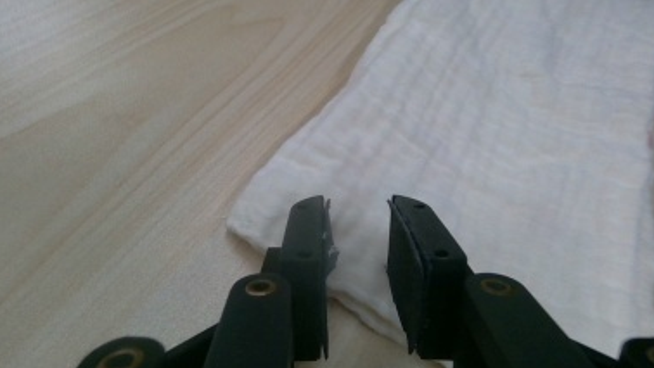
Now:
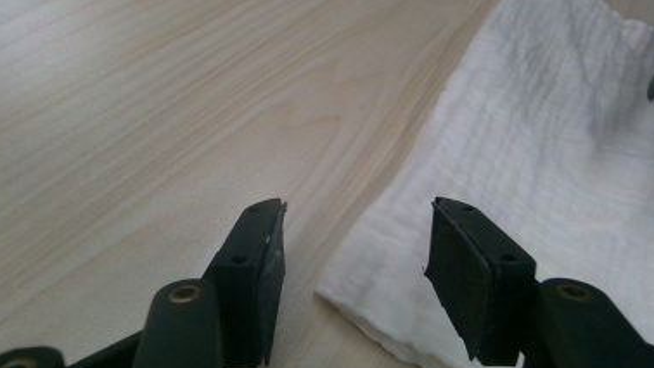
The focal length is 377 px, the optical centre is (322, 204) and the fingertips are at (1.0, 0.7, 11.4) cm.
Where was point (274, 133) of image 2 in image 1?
[217, 30]
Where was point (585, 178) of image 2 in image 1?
[539, 112]
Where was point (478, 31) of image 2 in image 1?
out of view
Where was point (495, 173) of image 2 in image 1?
[434, 104]
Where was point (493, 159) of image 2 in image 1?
[433, 90]
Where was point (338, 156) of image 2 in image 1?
[279, 53]
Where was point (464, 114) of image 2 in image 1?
[400, 44]
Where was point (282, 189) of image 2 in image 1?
[221, 78]
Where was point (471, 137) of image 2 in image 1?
[406, 66]
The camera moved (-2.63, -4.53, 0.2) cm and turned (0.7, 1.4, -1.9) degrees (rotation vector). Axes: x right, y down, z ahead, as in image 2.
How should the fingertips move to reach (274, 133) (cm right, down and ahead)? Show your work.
Match in image 1: (217, 30)
Lens distortion: small
With the camera's turn undone = (217, 30) rotated by (-0.7, -1.4, 1.9) degrees = (213, 31)
Disparity in y = 31 - 133 = -102 px
Pixels from centre = 31 - 204 = -173 px
Depth = (focal length · move down - pixels from centre · move ahead) / disparity = (377 · (-4.53) - (-173) · 0.2) / (-102) = (-1707.81 - (-34.6)) / (-102) = -1673.21 / (-102) = 16.4 cm
Right of the camera = (x - centre x) · depth / focal length = (274 - 322) · 16.4 / 377 = -2.1 cm
Down from the camera = (y - centre y) · depth / focal length = (133 - 204) · 16.4 / 377 = -3.1 cm
From the fingertips = (right, down, depth) - fingertips = (-2.1, -3.1, 16.4) - (1.0, 0.7, 11.4) = (-3.1, -3.8, 5.0) cm
Between the fingers? no
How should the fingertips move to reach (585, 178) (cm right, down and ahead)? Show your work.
Match in image 1: (539, 112)
Lens distortion: small
With the camera's turn undone = (539, 112) rotated by (-0.7, -1.4, 1.9) degrees = (529, 125)
Disparity in x = 529 - 585 = -56 px
Pixels from centre = 529 - 322 = 207 px
Depth = (focal length · move right - pixels from centre · move ahead) / disparity = (377 · (-2.63) - 207 · 0.2) / (-56) = (-991.51 - 41.4) / (-56) = -1032.91 / (-56) = 18.4 cm
Right of the camera ≈ 13.0 cm
Down from the camera ≈ -1.3 cm
From the fingertips = (right, down, depth) - fingertips = (13.0, -1.3, 18.4) - (1.0, 0.7, 11.4) = (12.0, -2.0, 7.0) cm
Between the fingers? no
